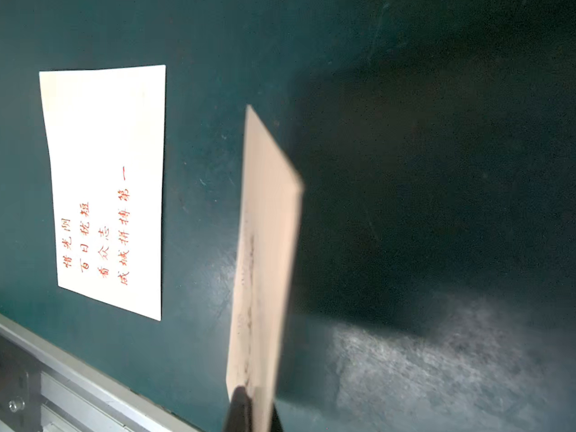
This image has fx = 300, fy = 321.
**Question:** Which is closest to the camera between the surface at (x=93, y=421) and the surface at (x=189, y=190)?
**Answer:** surface at (x=189, y=190)

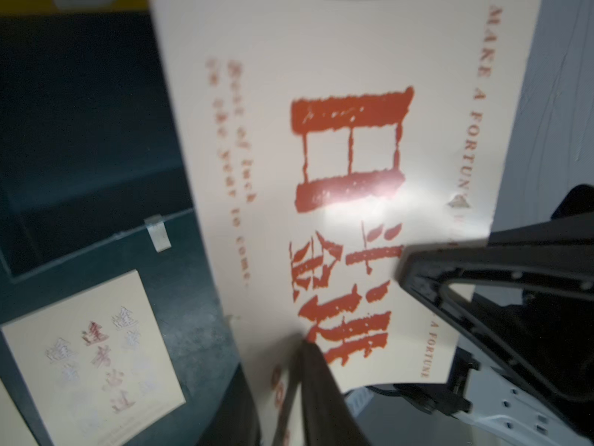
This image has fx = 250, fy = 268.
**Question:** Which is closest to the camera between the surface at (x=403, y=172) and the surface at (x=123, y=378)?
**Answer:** surface at (x=403, y=172)

